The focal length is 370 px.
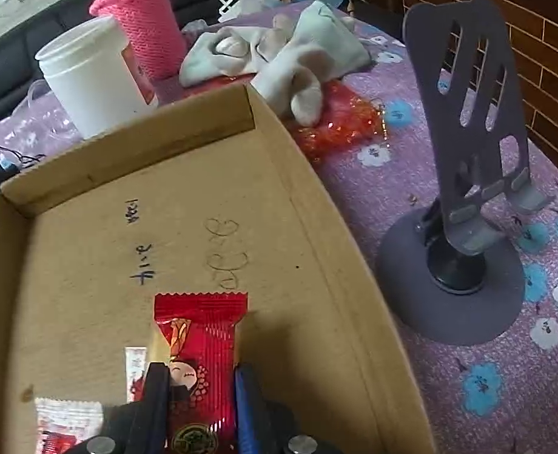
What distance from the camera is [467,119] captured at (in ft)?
0.380

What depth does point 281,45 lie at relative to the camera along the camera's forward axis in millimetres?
283

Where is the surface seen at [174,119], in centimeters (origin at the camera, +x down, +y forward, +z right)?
(-7.5, 24.0, -6.8)

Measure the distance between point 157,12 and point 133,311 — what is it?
32.4cm

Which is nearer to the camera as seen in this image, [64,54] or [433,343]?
[433,343]

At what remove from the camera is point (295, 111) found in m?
0.262

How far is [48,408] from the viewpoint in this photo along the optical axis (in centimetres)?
13.5

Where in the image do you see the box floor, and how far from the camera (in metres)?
(84, 292), 0.191 metres

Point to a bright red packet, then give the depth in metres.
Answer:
(199, 365), 0.111 metres

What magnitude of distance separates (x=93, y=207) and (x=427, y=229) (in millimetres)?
213

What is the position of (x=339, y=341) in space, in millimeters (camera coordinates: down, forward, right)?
(48, 154, 27)

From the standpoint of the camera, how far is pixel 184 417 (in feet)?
0.321

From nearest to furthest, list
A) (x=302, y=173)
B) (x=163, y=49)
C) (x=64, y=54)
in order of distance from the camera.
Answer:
(x=302, y=173) < (x=64, y=54) < (x=163, y=49)

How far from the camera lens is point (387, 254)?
0.610ft

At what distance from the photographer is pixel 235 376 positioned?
10.9 centimetres

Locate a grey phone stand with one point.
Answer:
[466, 171]

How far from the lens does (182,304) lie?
0.126 meters

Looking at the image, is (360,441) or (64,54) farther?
(64,54)

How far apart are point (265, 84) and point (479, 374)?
0.735 feet

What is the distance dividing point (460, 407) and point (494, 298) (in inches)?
2.24
